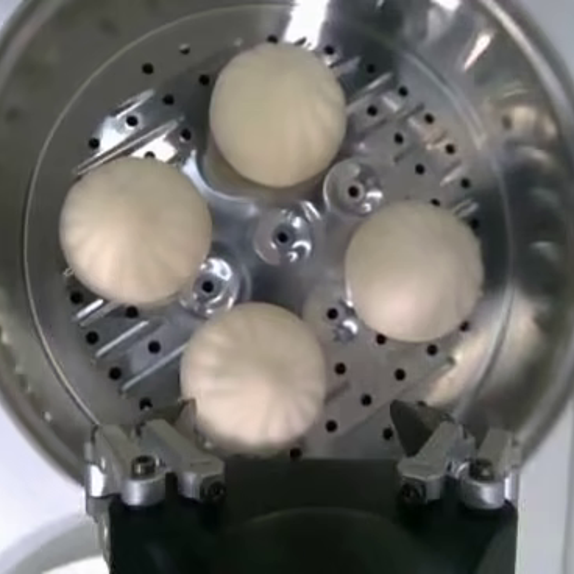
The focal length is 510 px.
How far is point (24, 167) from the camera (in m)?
0.267
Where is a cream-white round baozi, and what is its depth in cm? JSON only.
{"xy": [276, 102], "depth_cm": 25.7}
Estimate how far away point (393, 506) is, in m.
0.145
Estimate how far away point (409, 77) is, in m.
0.309
